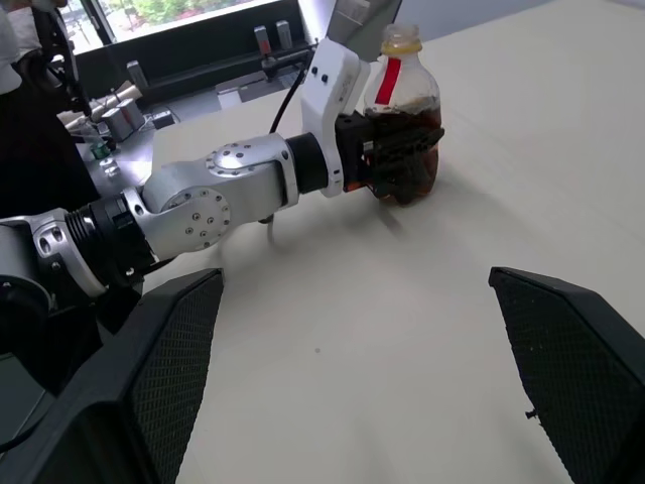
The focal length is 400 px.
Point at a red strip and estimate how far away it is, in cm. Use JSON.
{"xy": [386, 91], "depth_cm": 32.8}
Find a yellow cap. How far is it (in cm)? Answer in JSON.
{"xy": [401, 40], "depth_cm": 31.6}
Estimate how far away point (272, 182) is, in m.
0.316
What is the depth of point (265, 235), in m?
0.399
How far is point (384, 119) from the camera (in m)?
0.332
